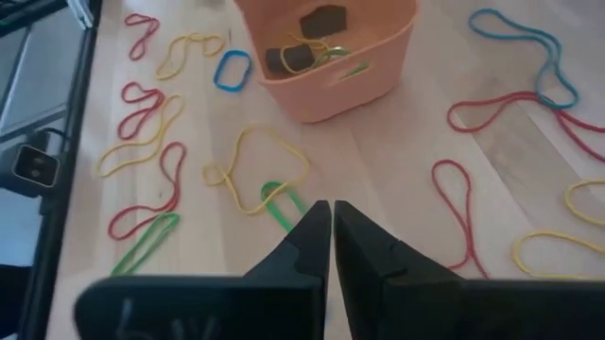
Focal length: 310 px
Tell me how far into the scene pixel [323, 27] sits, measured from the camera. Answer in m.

0.346 metres

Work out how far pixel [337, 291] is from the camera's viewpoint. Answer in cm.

23.2 centimetres

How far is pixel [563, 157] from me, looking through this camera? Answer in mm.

232 millimetres

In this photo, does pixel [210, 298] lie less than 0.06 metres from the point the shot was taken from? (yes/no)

yes

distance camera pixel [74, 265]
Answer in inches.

12.2 inches

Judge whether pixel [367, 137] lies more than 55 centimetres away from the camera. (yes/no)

no

